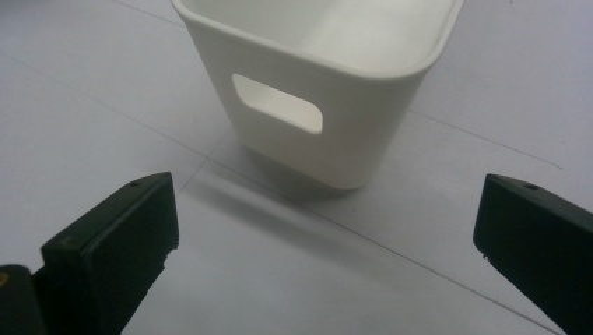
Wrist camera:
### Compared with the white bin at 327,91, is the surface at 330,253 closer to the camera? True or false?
false

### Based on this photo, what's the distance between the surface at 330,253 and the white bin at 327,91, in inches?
3.7 inches

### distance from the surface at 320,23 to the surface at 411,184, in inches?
5.8 inches

